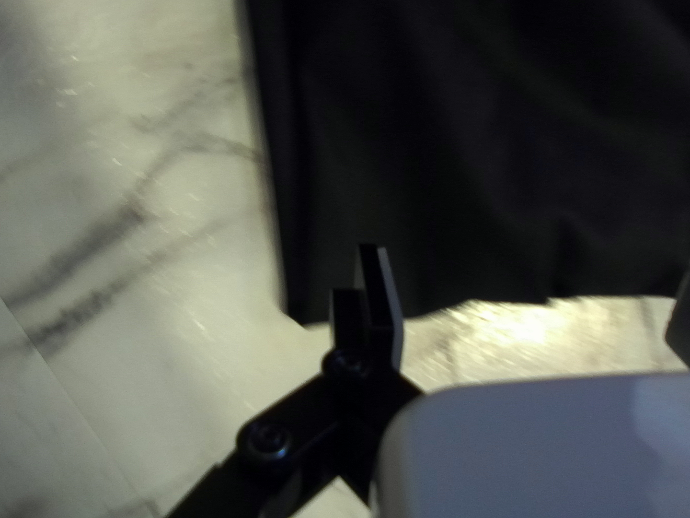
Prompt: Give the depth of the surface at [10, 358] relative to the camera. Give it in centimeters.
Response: 21.9 cm

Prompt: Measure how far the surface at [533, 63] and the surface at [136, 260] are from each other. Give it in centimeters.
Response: 19.8 cm

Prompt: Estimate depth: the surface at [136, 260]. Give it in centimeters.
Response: 22.7 cm

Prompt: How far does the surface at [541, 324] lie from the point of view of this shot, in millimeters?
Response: 309 mm

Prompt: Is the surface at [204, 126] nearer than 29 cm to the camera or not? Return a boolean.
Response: true

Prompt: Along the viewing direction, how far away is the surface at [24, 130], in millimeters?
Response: 202 mm

